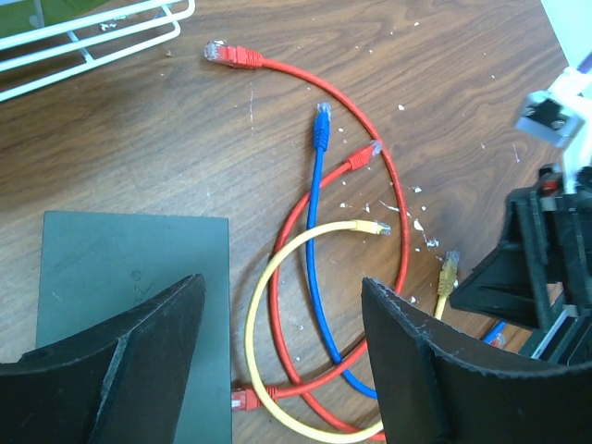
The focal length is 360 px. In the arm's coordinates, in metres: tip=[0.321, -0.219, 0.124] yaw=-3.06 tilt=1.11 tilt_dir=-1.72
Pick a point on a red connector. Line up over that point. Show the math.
Red connector: at (233, 55)
Going straight down, the gripper lands at: (228, 290)
Offset right in the image ≈ -0.002 m
Offset up in the image ≈ 0.176 m
Image right, in the arm's axes = (cos(yaw), sin(yaw)) = (cos(-3.06), sin(-3.06)) = (-0.997, -0.082)
Image up, in the arm's axes = (-sin(yaw), cos(yaw)) = (0.082, -0.997)
Move = offset right × image right + offset up × image up = -0.002 × (-0.997, -0.082) + 0.176 × (0.082, -0.997) = (0.016, -0.175) m
Goal = tip + move = (0.321, -0.219) + (0.016, -0.175) = (0.337, -0.394) m
Length of the move = √(0.016² + (-0.175)²) = 0.176 m
Lined up to begin with (within 0.02 m)? 0.176 ≥ 0.02, so no
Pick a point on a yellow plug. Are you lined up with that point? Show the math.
Yellow plug: at (447, 281)
Going straight down, the gripper lands at: (228, 290)
Offset right in the image ≈ 0.217 m
Offset up in the image ≈ 0.013 m
Image right, in the arm's axes = (cos(yaw), sin(yaw)) = (cos(-3.06), sin(-3.06)) = (-0.997, -0.082)
Image up, in the arm's axes = (-sin(yaw), cos(yaw)) = (0.082, -0.997)
Move = offset right × image right + offset up × image up = 0.217 × (-0.997, -0.082) + 0.013 × (0.082, -0.997) = (-0.215, -0.031) m
Goal = tip + move = (0.321, -0.219) + (-0.215, -0.031) = (0.106, -0.250) m
Length of the move = √((-0.215)² + (-0.031)²) = 0.217 m
Lined up (within 0.02 m)? 0.217 ≥ 0.02, so no
